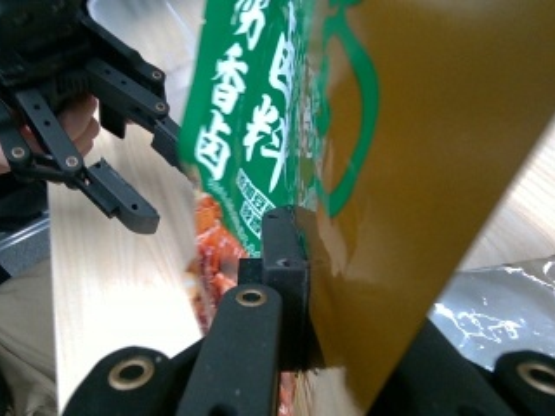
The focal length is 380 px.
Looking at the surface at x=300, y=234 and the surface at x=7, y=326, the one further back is the surface at x=7, y=326.
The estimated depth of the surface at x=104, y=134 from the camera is thirty-six centimetres.
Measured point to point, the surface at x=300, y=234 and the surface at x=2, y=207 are one hundred forty-one centimetres apart.
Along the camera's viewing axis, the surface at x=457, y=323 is fifteen centimetres out.
